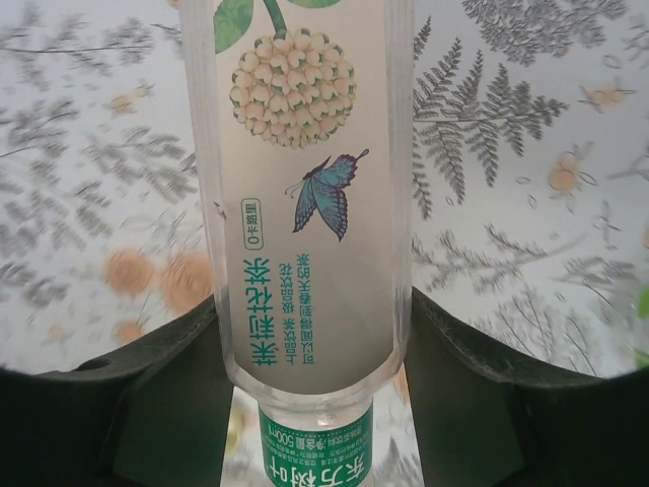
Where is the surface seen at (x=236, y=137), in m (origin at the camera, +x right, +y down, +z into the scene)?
(-0.021, -0.024, 0.092)

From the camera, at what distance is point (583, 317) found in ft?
0.71

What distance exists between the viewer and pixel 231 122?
0.09m

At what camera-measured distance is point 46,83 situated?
0.23m

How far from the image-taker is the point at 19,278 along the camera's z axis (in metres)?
0.25

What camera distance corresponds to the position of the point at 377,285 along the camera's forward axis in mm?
105

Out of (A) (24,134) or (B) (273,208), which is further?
(A) (24,134)

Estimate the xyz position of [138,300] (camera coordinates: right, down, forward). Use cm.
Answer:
(-11.4, 3.6, 24.1)

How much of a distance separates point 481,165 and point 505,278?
63 millimetres

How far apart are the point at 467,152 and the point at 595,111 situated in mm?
66

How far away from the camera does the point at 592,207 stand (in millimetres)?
207

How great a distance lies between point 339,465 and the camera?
12.5 centimetres

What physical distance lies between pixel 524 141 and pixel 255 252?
0.17 metres

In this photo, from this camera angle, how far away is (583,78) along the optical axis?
19.9 cm

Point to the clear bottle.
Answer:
(305, 203)

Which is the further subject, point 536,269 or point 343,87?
point 536,269

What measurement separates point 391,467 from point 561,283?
16.2 centimetres

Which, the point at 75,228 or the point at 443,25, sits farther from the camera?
the point at 75,228
